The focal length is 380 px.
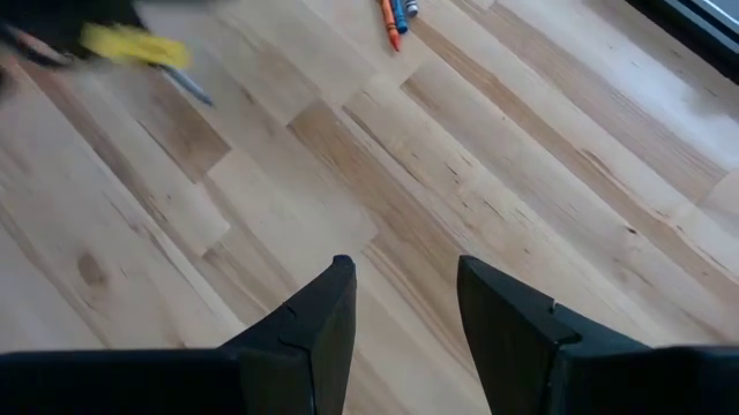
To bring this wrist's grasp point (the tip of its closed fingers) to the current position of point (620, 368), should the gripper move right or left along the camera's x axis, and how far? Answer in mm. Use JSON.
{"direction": "right", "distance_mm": 20}

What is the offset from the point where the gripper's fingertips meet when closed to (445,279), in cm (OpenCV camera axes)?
(4.2, 3.7, 17.6)

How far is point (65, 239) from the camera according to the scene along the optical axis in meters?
0.310

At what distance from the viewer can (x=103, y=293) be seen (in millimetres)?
301

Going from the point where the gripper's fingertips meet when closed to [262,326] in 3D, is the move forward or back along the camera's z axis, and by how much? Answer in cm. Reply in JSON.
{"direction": "back", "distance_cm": 4.6}

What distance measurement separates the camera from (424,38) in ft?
1.037

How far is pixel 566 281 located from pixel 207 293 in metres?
0.278

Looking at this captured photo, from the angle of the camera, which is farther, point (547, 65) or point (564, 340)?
point (547, 65)

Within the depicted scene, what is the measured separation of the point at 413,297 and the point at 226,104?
225 millimetres

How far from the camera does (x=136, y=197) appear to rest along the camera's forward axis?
311mm

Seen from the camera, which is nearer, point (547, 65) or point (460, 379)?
point (460, 379)

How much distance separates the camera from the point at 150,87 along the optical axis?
326 mm

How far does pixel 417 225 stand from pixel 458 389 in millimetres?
125

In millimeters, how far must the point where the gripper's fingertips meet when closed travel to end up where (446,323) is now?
190

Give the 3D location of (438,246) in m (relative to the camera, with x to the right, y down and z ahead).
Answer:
(0.048, 0.030, 0.290)

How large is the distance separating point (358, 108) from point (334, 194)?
0.074 meters

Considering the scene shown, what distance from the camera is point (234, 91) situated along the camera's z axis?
320 millimetres

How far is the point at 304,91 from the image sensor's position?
1.036ft

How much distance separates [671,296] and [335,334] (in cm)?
30.5

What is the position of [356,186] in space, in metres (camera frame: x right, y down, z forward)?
(-0.017, -0.017, 0.301)

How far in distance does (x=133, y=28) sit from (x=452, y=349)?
325 mm

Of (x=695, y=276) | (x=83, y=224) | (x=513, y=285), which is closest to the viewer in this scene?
(x=513, y=285)

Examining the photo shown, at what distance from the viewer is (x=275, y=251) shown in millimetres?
297

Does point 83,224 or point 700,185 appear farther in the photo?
point 83,224

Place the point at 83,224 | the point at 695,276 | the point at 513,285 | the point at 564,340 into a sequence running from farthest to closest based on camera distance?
1. the point at 83,224
2. the point at 695,276
3. the point at 513,285
4. the point at 564,340

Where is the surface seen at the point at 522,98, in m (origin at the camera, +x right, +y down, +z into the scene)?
(0.118, -0.089, 0.303)

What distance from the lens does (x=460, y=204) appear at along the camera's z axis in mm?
293
